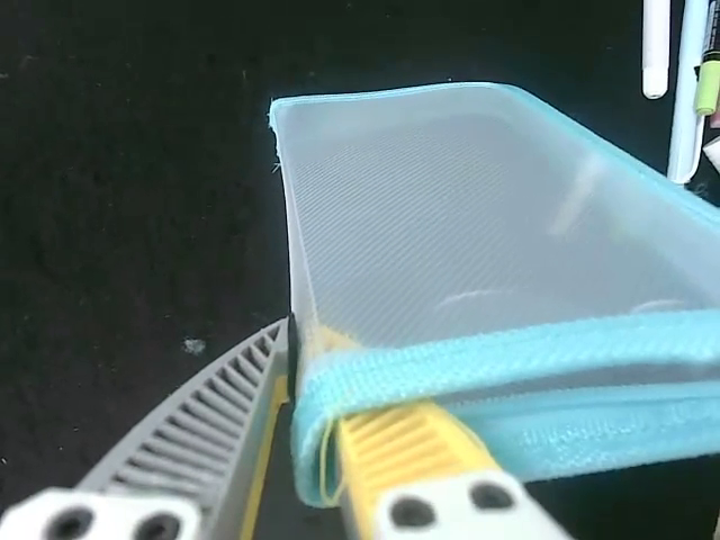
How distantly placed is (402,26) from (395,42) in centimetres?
1.2

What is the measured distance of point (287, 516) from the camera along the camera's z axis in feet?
0.933

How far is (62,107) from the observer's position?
0.373m

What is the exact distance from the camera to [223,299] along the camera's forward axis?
32.0 cm

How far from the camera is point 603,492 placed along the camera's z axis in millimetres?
263

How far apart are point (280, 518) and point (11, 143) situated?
0.326 m

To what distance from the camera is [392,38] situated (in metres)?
0.329

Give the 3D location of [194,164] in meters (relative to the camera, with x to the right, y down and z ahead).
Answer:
(-0.112, -0.073, 0.343)

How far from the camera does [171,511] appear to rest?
2.89 inches

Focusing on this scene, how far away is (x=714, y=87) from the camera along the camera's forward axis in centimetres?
27.9

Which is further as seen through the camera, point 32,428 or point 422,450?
point 32,428

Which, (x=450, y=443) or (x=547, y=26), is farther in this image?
(x=547, y=26)

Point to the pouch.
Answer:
(473, 226)

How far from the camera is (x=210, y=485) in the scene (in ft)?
0.275

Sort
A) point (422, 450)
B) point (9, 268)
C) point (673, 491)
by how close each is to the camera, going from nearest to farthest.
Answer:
point (422, 450)
point (673, 491)
point (9, 268)

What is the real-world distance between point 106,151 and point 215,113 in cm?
8.4

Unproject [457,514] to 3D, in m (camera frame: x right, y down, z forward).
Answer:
(0.014, 0.035, 0.074)

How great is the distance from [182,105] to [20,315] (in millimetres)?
181
